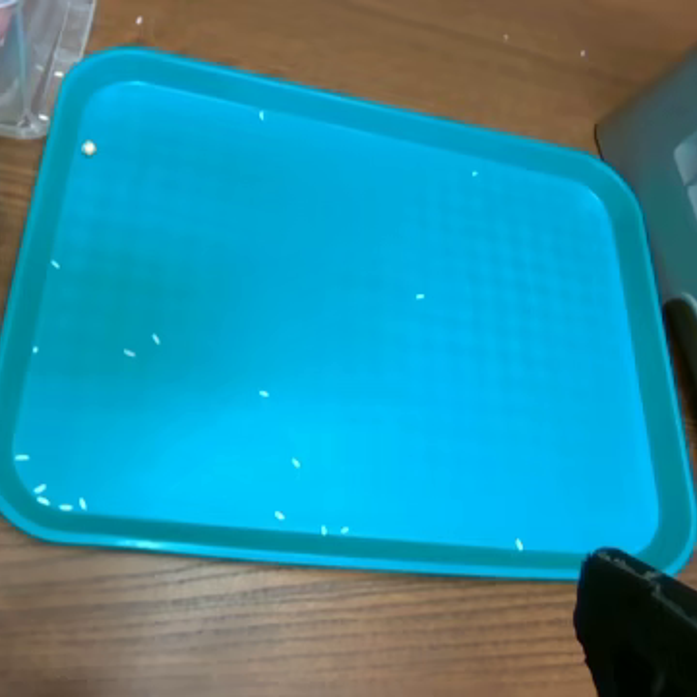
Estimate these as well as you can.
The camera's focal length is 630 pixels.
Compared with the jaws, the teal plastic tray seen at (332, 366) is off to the right.
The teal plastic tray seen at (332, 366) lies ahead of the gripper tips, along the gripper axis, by 25.4 cm.
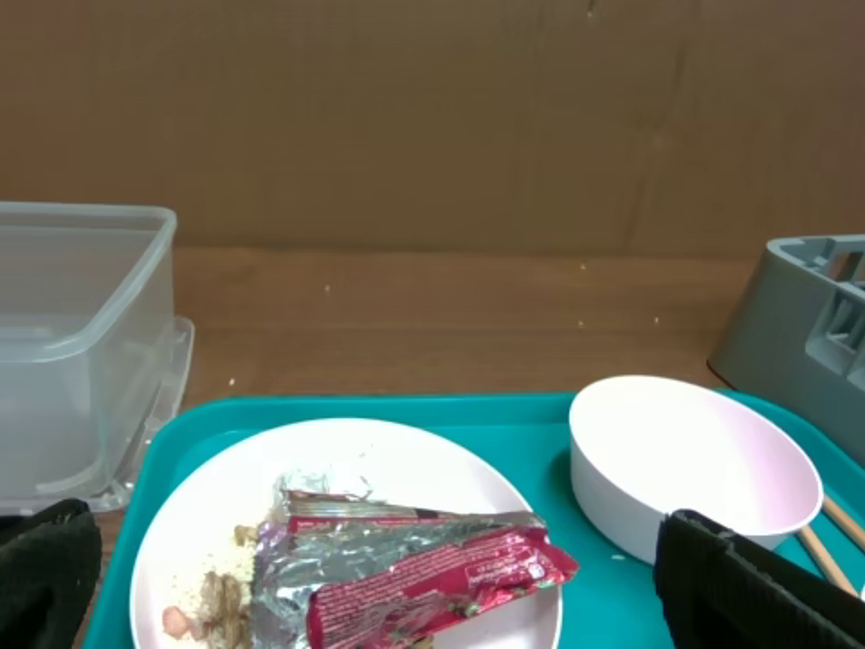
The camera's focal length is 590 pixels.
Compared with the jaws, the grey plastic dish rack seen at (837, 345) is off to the right.
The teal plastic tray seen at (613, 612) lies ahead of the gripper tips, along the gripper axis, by 11.0 cm.
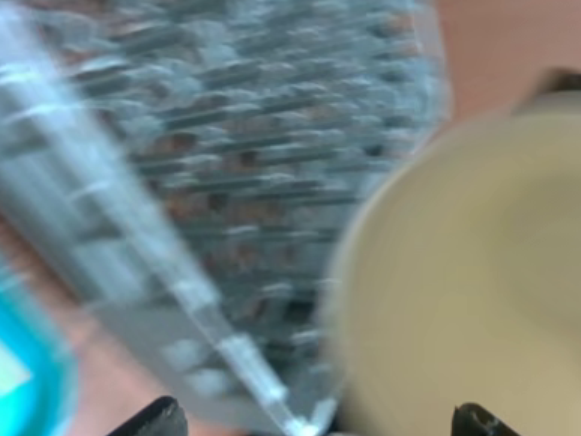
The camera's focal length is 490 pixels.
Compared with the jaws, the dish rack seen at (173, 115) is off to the left.
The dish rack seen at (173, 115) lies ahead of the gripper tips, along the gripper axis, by 29.0 cm.
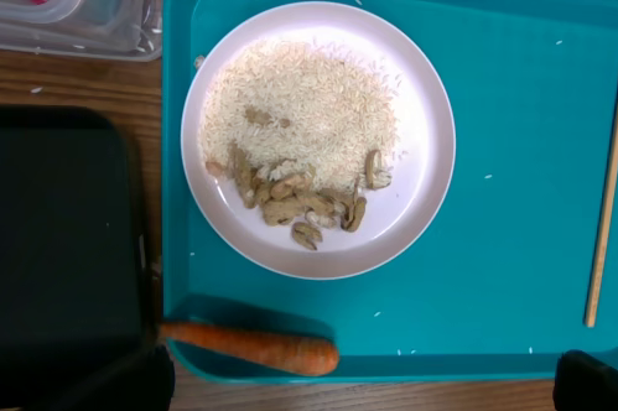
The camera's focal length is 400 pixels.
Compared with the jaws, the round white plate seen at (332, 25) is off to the left.
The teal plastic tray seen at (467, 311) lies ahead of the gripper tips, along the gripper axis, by 19.5 cm.
